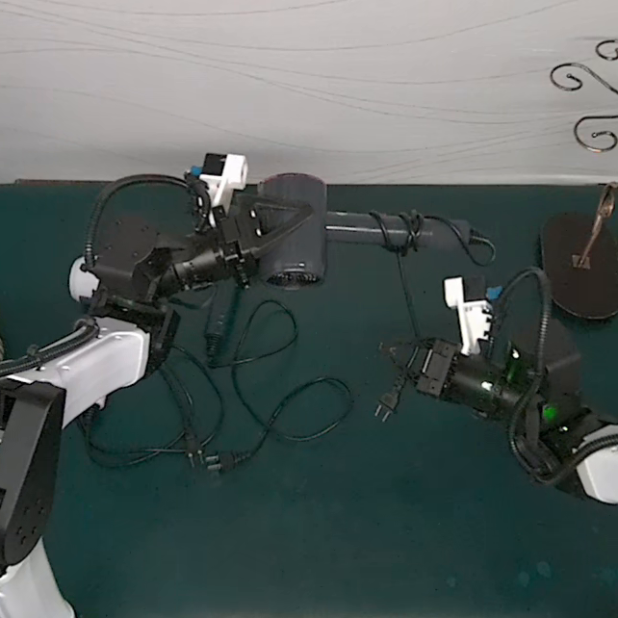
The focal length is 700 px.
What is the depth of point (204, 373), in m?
1.010
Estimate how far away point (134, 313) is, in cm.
73.3
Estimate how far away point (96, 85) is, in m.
1.116
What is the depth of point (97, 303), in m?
0.733
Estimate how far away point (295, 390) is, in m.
0.985
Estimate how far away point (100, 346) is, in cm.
62.8
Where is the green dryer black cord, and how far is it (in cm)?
(350, 393), 96.9 cm
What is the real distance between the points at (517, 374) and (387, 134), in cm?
58.9
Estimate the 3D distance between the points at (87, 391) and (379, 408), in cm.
36.9
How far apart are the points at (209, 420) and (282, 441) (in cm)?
10.4
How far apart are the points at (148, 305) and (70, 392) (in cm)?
15.9
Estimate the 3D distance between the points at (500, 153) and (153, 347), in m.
0.751
